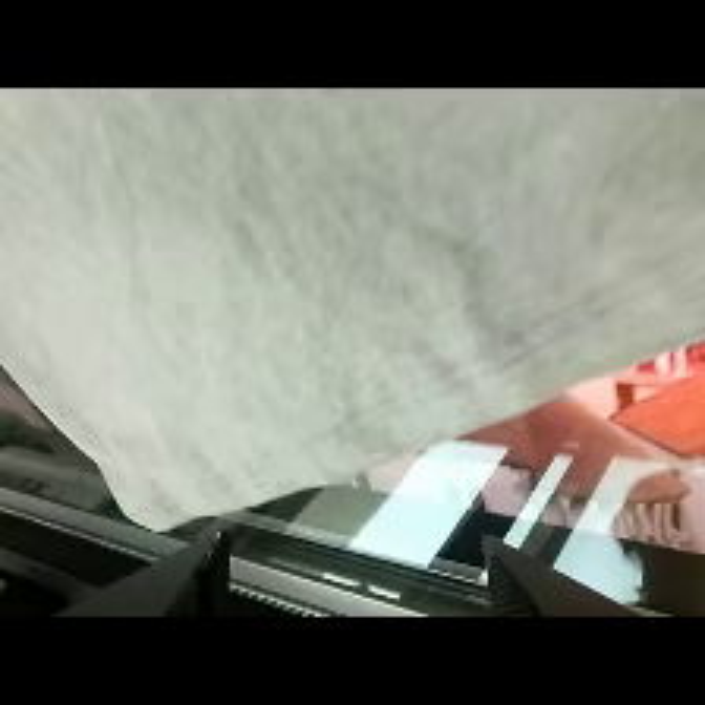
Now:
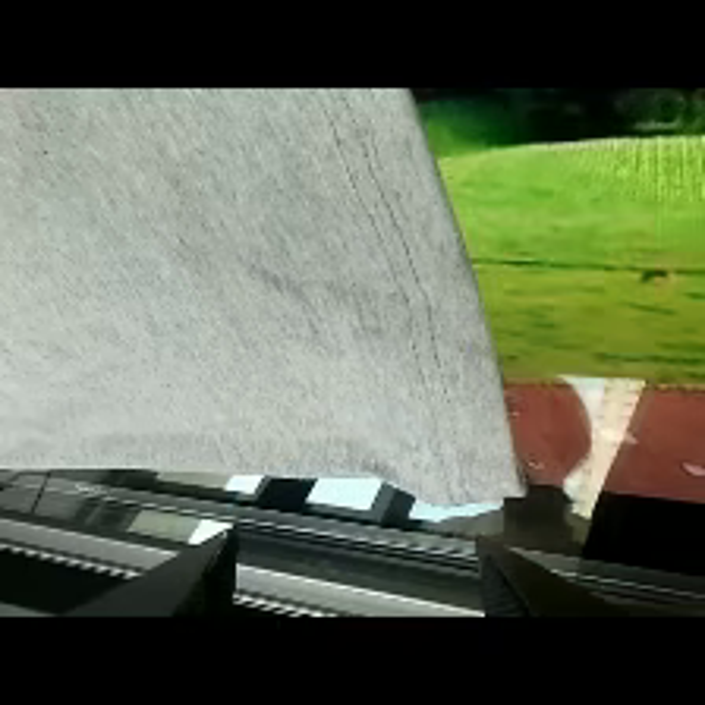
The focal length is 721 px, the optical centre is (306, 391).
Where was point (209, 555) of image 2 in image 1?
on the gripper
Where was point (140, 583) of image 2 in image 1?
on the gripper
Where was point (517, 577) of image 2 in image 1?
on the gripper
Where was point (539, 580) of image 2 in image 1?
on the gripper
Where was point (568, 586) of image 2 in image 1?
on the gripper
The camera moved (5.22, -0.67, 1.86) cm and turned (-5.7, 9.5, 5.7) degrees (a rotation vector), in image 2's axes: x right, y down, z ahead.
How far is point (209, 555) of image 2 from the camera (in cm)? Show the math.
In image 1: it moves with the camera, so can't triangulate
Estimated depth ≈ 17.2 cm
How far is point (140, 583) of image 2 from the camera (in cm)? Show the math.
In image 1: it moves with the camera, so can't triangulate
Estimated depth ≈ 15.2 cm
